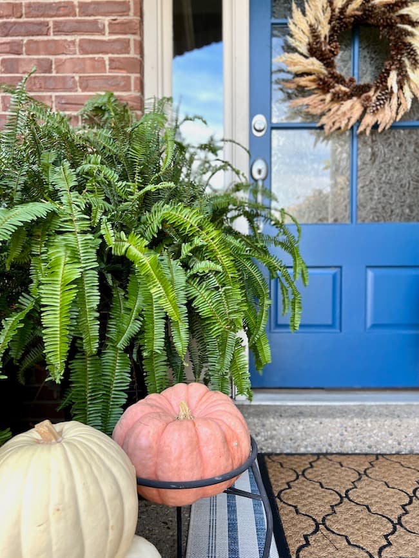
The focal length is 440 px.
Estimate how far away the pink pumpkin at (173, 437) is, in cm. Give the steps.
Edge pixels: (134, 468), (243, 417)
Actual size ≈ 23.8 cm
Apparent size = √((243 − 134)² + (468 − 417)²) = 120 px
Depth = focal length × actual size ÷ apparent size = 440 × 23.8 ÷ 120 = 87.3 cm
